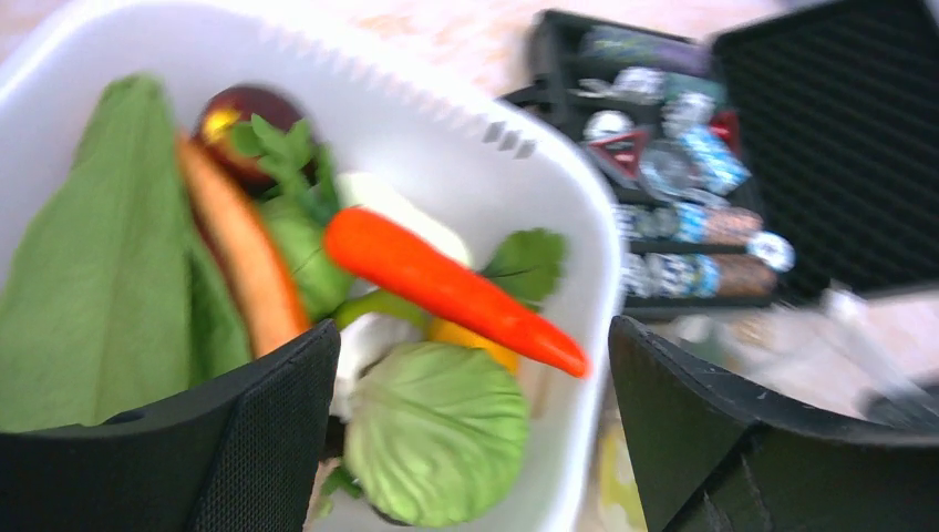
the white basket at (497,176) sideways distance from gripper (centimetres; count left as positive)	-1.4
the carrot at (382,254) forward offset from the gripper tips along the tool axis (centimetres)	10.5
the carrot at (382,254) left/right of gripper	left
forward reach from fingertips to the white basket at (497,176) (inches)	7.3
